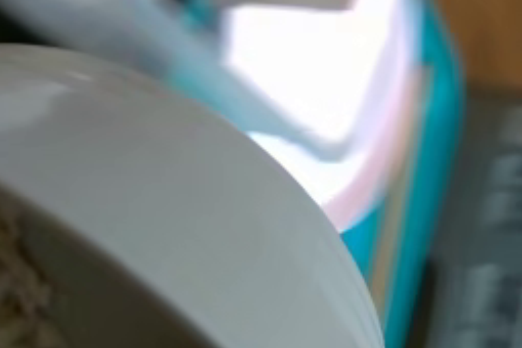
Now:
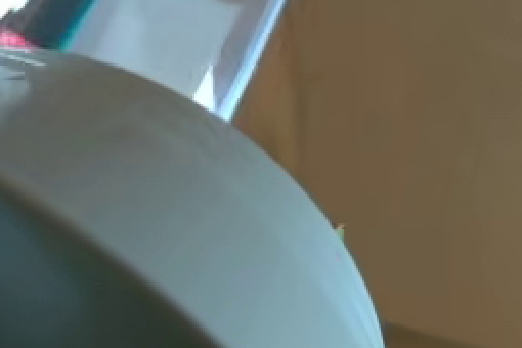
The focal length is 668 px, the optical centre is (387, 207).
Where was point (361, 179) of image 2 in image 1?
out of view
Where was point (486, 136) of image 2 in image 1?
out of view
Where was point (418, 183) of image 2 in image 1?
out of view
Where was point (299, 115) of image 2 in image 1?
out of view
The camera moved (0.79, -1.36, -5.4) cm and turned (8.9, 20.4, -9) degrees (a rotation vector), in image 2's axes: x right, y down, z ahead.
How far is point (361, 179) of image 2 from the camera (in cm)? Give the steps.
In image 1: out of view, so can't triangulate
Estimated depth ≈ 85.9 cm
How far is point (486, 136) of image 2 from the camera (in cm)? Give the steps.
In image 1: out of view, so can't triangulate
Estimated depth ≈ 71.9 cm
